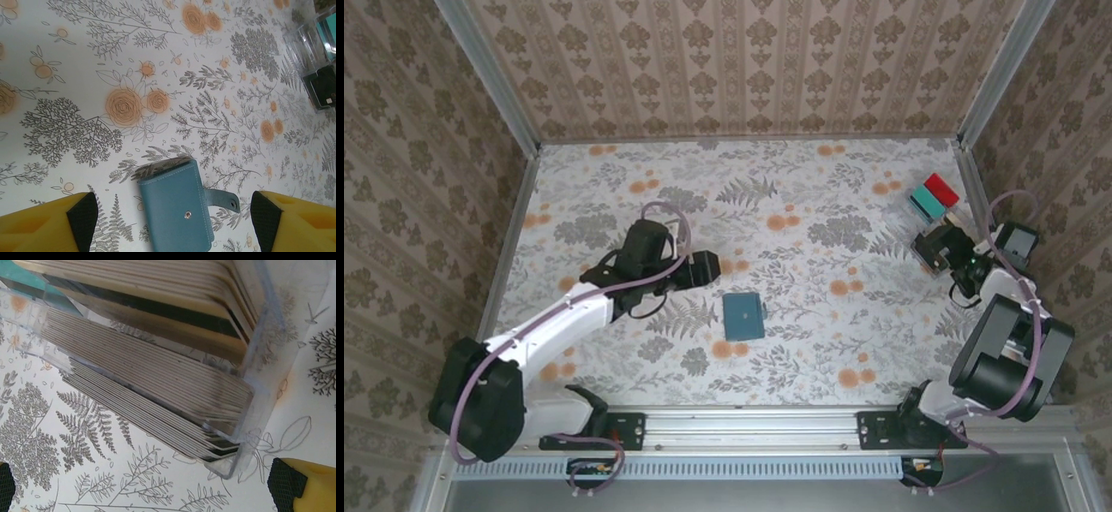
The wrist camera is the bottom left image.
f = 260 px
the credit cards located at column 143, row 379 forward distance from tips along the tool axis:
8 mm
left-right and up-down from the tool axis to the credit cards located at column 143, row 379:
1 mm to the right, then 33 mm up
